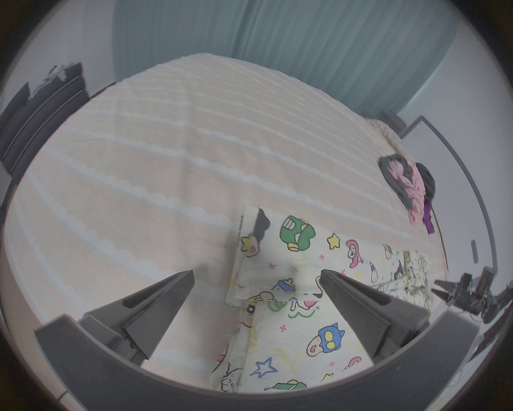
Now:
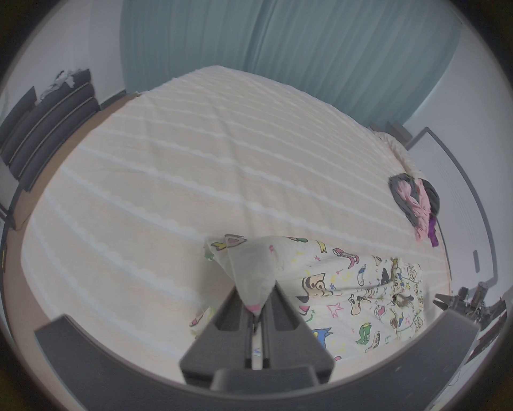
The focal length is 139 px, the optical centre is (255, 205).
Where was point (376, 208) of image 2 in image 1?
[363, 182]
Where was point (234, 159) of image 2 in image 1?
[191, 121]
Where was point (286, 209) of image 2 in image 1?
[239, 167]
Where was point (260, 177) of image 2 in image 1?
[215, 136]
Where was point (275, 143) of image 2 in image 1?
[243, 110]
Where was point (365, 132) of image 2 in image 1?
[356, 117]
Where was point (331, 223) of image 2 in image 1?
[300, 187]
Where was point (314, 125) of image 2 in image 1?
[295, 101]
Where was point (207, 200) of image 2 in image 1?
[152, 156]
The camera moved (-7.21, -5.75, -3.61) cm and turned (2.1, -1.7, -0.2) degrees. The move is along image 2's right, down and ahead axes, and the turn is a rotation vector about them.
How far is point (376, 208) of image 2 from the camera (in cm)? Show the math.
Same point in image 1: (363, 182)
Lens distortion: too large to triangulate
Depth: about 33.8 cm
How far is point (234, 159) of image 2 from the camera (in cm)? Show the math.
Same point in image 1: (191, 121)
Lens distortion: too large to triangulate
Depth: about 27.3 cm
